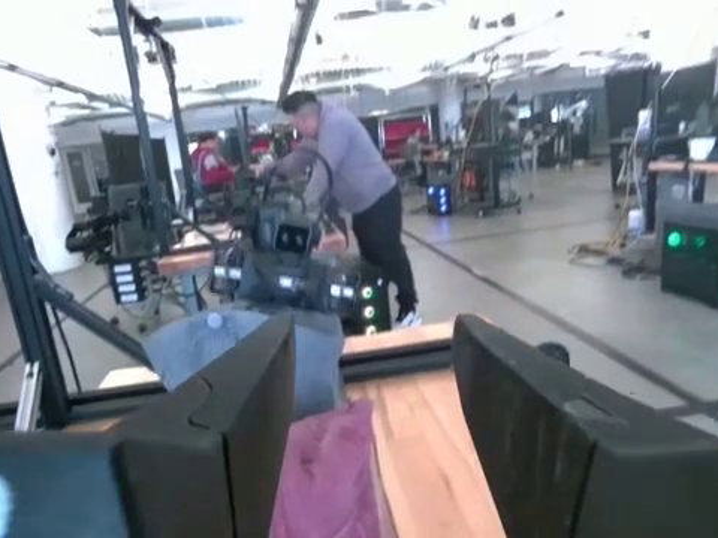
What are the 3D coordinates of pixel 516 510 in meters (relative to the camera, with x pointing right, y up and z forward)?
(0.026, -0.040, 0.081)

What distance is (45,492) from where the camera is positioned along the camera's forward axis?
0.112 ft

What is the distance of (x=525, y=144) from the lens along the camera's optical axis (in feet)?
17.160

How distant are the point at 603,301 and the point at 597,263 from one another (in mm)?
920

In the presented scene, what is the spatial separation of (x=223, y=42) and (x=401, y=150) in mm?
2103

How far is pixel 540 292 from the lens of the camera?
357.8 cm

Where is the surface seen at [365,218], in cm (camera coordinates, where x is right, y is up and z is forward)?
(3.4, 28.9, 281.8)

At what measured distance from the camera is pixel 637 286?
11.425ft

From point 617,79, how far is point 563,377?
5388mm

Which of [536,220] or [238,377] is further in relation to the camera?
[536,220]

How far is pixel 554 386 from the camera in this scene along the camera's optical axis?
0.075 metres

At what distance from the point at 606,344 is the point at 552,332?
29.2 cm

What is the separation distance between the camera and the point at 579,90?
5.044 m

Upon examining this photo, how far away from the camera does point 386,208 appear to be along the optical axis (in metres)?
2.830

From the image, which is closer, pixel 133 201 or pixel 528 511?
pixel 528 511

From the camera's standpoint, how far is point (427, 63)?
5017 mm

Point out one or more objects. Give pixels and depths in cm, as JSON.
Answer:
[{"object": "maroon hat", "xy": [323, 477], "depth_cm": 36.7}, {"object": "person", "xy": [353, 178], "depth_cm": 271.9}]

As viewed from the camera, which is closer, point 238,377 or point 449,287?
point 238,377
